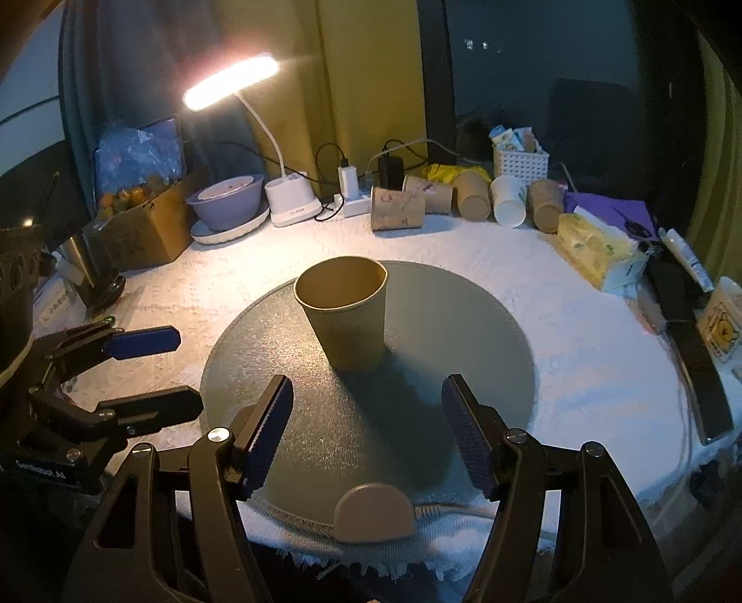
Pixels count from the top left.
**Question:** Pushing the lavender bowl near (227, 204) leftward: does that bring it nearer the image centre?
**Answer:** No.

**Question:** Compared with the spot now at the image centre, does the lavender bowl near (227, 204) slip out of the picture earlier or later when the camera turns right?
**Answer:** Earlier.

